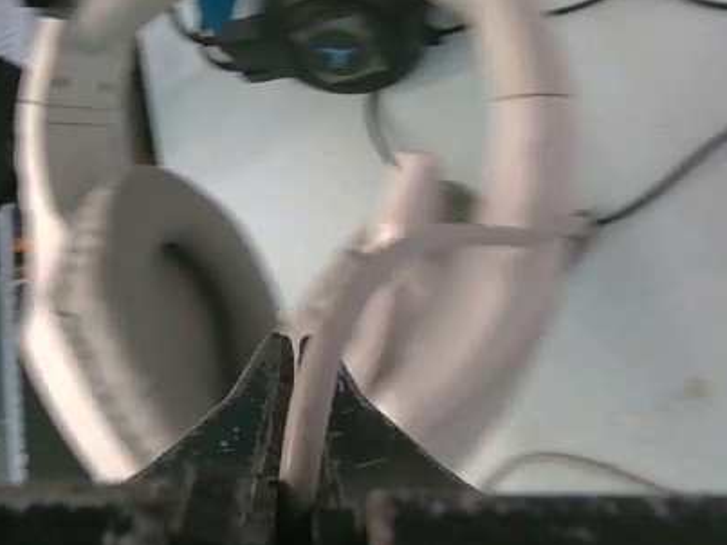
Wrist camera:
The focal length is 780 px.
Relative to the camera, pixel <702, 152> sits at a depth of 15.9 in.
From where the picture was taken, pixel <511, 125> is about 7.2 in away.
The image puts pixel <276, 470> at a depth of 3.3 in.
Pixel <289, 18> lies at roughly 16.7 in from the camera.
